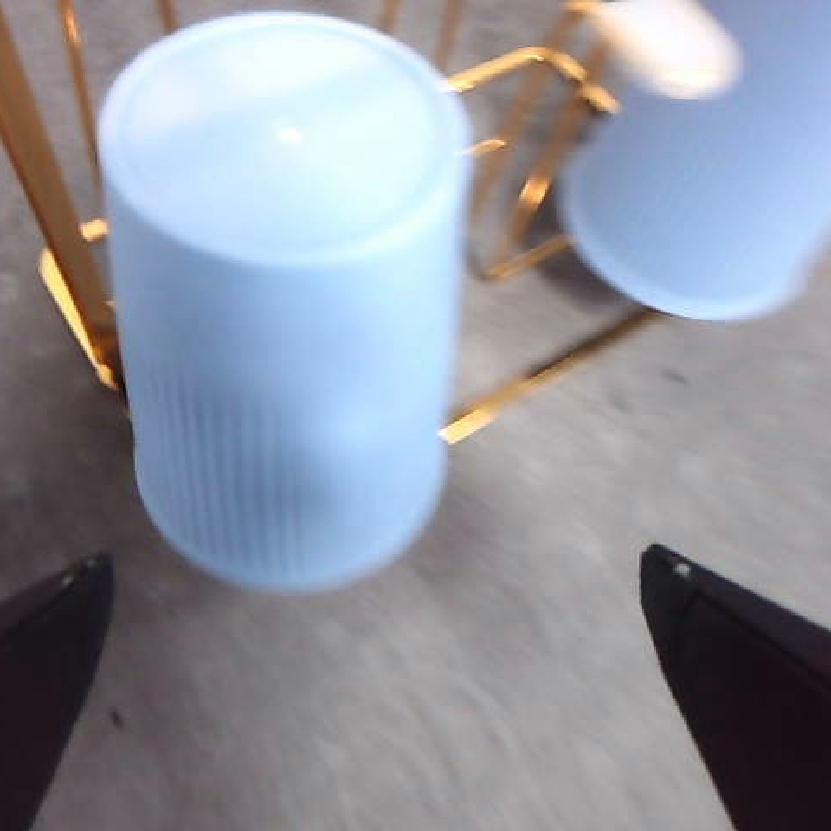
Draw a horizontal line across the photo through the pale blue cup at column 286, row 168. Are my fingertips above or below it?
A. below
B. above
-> A.
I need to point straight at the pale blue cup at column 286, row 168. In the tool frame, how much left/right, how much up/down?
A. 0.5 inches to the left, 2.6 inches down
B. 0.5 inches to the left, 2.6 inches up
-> B.
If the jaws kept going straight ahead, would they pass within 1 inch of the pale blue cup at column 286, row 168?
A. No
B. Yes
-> A.
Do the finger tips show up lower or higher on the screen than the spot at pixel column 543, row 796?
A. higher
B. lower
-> A.
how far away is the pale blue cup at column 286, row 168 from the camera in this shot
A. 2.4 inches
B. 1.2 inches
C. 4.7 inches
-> C.
